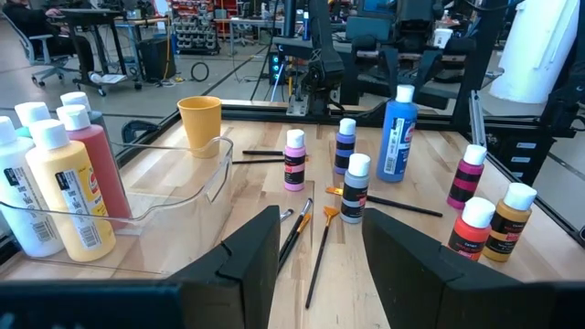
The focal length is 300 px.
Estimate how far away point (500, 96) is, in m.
3.066
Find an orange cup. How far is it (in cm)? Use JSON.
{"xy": [199, 108], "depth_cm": 56.8}
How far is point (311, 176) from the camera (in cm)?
51.0
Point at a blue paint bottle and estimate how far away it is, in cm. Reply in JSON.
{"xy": [400, 108], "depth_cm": 44.8}
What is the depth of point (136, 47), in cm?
334.3
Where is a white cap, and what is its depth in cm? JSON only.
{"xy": [521, 195], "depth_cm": 32.2}
